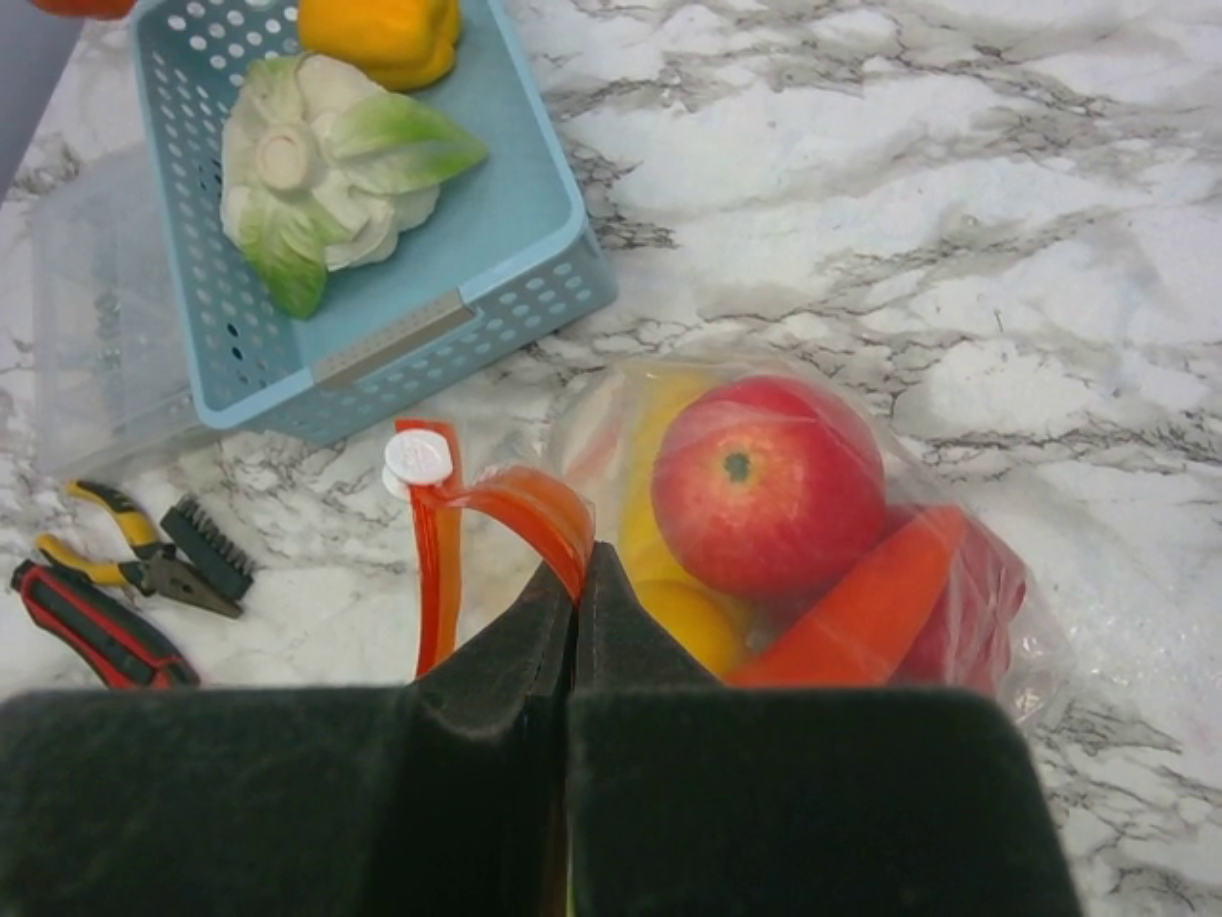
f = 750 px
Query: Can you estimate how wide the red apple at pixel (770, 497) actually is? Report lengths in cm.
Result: approx. 8.1 cm
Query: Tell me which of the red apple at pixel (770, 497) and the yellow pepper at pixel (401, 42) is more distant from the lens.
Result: the yellow pepper
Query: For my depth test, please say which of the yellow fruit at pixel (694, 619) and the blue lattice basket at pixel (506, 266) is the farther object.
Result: the blue lattice basket
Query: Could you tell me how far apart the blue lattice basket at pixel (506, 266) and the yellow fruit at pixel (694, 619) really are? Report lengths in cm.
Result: approx. 16.9 cm
